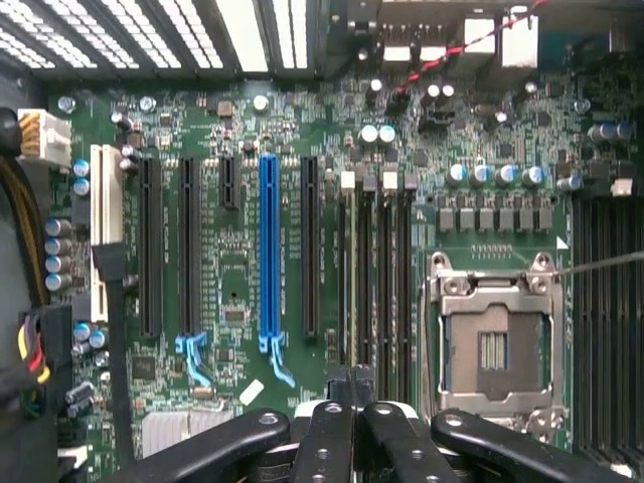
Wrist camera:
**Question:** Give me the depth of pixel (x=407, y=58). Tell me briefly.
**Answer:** Roughly 0.193 metres.

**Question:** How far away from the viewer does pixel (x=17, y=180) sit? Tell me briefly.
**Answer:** Somewhere near 0.181 metres.

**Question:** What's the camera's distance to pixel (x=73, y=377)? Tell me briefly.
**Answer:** Somewhere near 0.204 metres.

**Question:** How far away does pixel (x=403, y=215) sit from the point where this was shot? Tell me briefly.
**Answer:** 0.205 metres from the camera.

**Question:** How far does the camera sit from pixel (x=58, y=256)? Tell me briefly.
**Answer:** 0.199 metres, roughly.

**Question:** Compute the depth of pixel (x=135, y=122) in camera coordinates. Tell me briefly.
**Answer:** About 0.204 metres from the camera.

